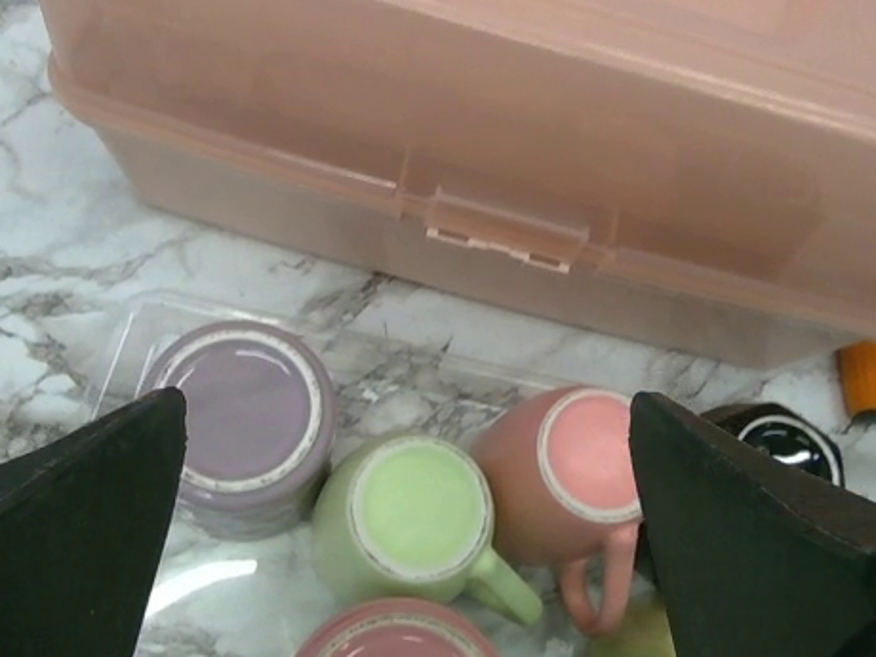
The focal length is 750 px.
(1) Looking at the frame, which way is the mauve mug seen at x=254, y=385 from the light green mug seen at x=402, y=522, up or down?
Solution: up
(2) Looking at this photo, which direction (right or left) should the gripper shift to avoid the pink mug seen at x=555, y=461?
Solution: left
(3) So, are my fingers currently left of the mauve mug seen at x=254, y=385? Reply YES or NO.
Solution: NO.
